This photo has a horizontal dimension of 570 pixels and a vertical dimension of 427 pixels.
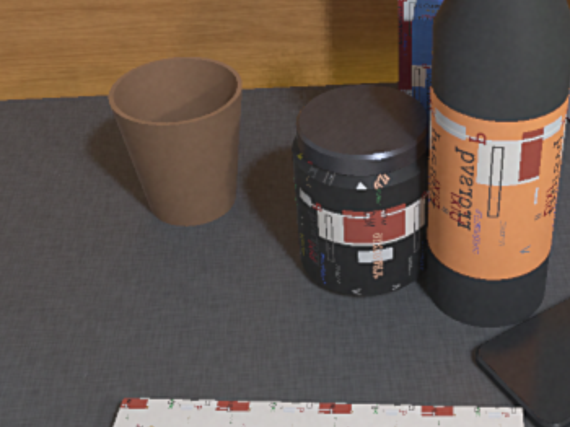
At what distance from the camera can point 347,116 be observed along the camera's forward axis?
560 mm

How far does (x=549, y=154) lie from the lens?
495mm

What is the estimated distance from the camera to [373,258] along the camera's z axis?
57.0 cm

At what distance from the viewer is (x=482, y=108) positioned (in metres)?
0.47

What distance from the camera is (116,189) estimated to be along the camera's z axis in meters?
0.70

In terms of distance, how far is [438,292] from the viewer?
0.57 metres

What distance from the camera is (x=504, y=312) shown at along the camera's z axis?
22.00 inches
